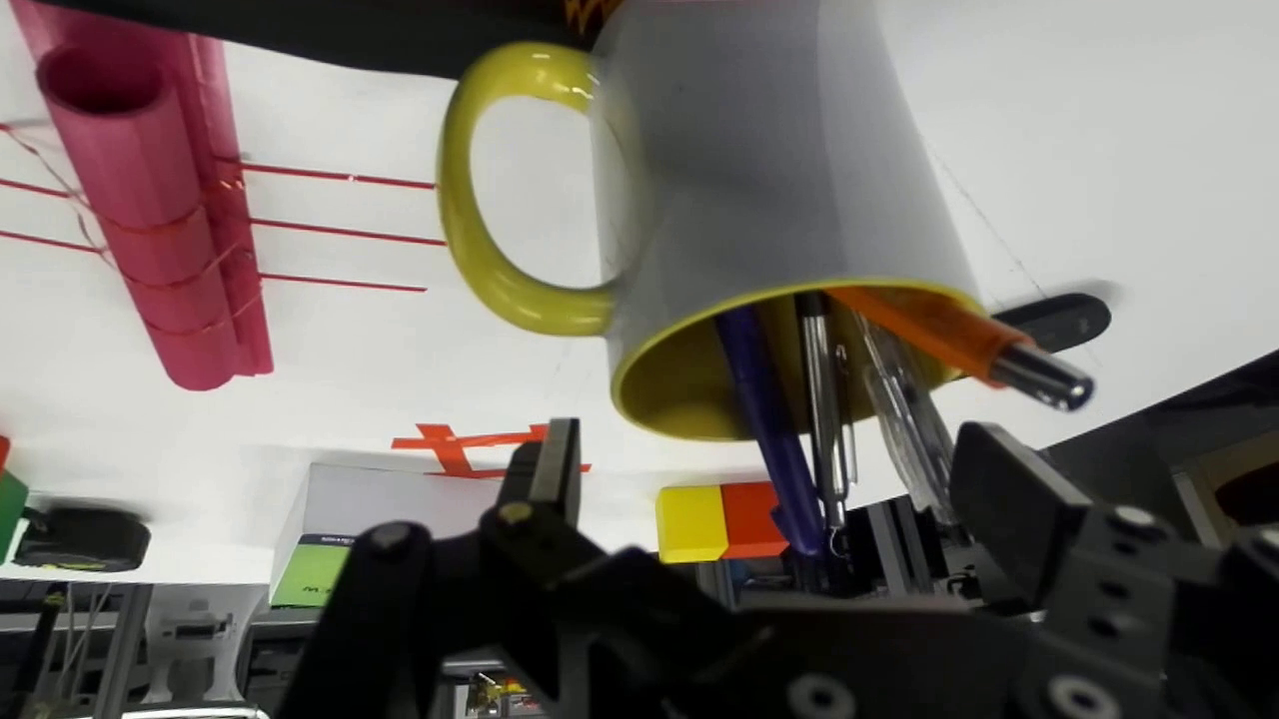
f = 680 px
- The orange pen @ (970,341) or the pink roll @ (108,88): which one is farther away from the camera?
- The pink roll
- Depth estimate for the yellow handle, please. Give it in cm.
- Roughly 16.5 cm
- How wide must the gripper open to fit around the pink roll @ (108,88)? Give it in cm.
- Roughly 3.0 cm
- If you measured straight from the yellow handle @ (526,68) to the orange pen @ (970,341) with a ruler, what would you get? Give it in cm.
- Roughly 11.8 cm
